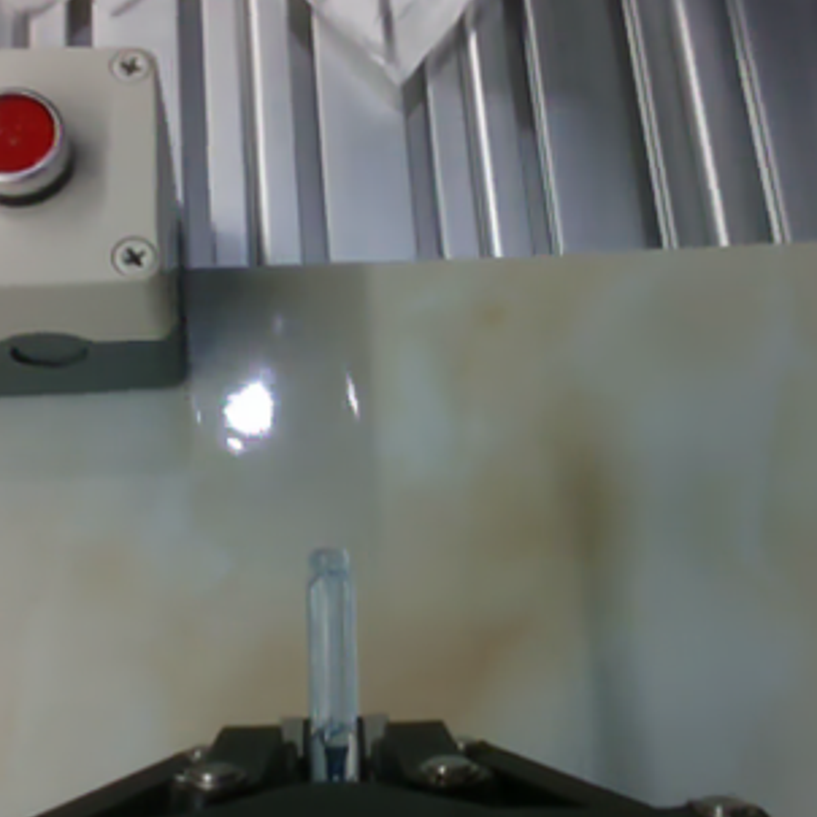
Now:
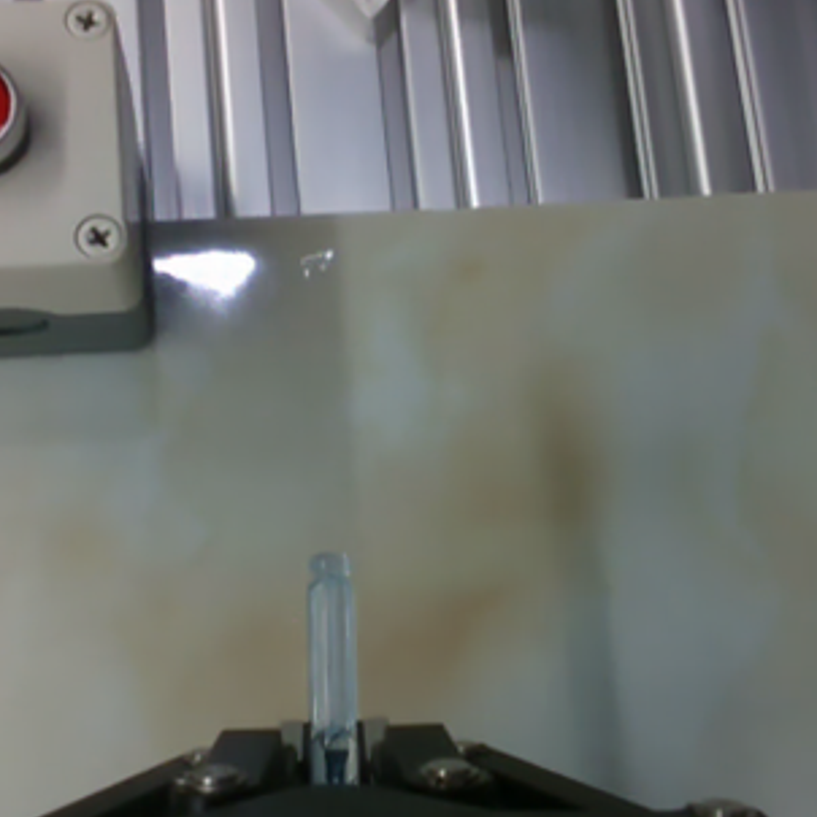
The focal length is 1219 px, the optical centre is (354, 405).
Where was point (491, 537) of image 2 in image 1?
[515, 573]
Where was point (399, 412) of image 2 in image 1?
[424, 451]
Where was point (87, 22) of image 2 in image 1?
[131, 68]
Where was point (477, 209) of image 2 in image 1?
[500, 259]
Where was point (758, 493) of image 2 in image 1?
[784, 533]
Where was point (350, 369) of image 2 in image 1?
[376, 409]
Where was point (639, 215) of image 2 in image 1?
[659, 264]
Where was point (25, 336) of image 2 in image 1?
[63, 368]
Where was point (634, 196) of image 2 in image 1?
[653, 249]
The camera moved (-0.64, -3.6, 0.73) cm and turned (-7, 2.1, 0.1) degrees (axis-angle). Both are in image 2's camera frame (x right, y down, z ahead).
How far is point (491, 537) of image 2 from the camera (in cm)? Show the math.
Match in image 1: (515, 573)
Lens distortion: small
Without the rotation = (515, 573) rotated by (7, -2.1, -0.1) degrees = (469, 422)
Disparity in y = 422 - 537 = -115 px
Pixels from centre = 422 - 405 = 17 px
Depth = (focal length · move down - pixels from centre · move ahead) / disparity = (1219 · (-3.6) - 17 · 0.73) / (-115) = (-4388.4 - 12.41) / (-115) = -4400.81 / (-115) = 38.3 cm
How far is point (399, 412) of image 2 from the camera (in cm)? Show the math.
Match in image 1: (424, 451)
Lens distortion: small
Without the rotation = (424, 451) rotated by (7, -2.1, -0.1) degrees = (379, 302)
Disparity in y = 302 - 412 = -110 px
Pixels from centre = 302 - 405 = -103 px
Depth = (focal length · move down - pixels from centre · move ahead) / disparity = (1219 · (-3.6) - (-103) · 0.73) / (-110) = (-4388.4 - (-75.19)) / (-110) = -4313.21 / (-110) = 39.2 cm
